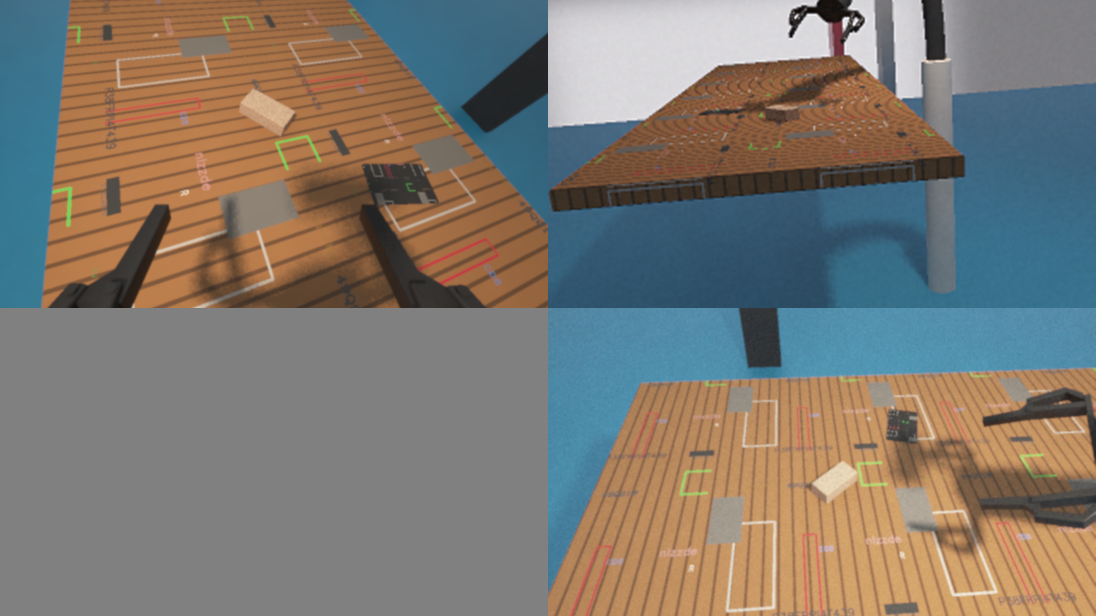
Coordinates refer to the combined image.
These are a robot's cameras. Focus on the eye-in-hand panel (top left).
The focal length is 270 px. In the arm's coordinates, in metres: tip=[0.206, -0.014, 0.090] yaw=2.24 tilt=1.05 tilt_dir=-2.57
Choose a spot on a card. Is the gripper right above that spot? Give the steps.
Card: pixel (398, 183)
Going straight down, the gripper lands at: (242, 256)
Error right in the picture ≈ 0.191 m
Error up in the picture ≈ 0.087 m
Picture right, in the arm's axes = (cos(yaw), sin(yaw)) = (cos(2.24), sin(2.24)) = (-0.620, 0.784)
Picture up, in the arm's axes = (-sin(yaw), cos(yaw)) = (-0.784, -0.620)
Move = error right * picture right + error up * picture up = 0.191 * (-0.620, 0.784) + 0.087 * (-0.784, -0.620) = (-0.187, 0.096) m
New position = tip + move = (0.206, -0.014) + (-0.187, 0.096) = (0.019, 0.082) m
Distance to move = sqrt((-0.187)^2 + 0.096^2) = 0.210 m
Lined up (within 0.02 m)? 0.210 >= 0.02, so no
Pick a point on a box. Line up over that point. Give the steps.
Box: pixel (267, 111)
Going straight down, the gripper lands at: (242, 256)
Error right in the picture ≈ 0.023 m
Error up in the picture ≈ 0.166 m
Picture right, in the arm's axes = (cos(yaw), sin(yaw)) = (cos(2.24), sin(2.24)) = (-0.620, 0.784)
Picture up, in the arm's axes = (-sin(yaw), cos(yaw)) = (-0.784, -0.620)
Move = error right * picture right + error up * picture up = 0.023 * (-0.620, 0.784) + 0.166 * (-0.784, -0.620) = (-0.144, -0.085) m
New position = tip + move = (0.206, -0.014) + (-0.144, -0.085) = (0.062, -0.099) m
Distance to move = sqrt((-0.144)^2 + (-0.085)^2) = 0.167 m
Already lined up (within 0.02 m)? 0.167 >= 0.02, so no
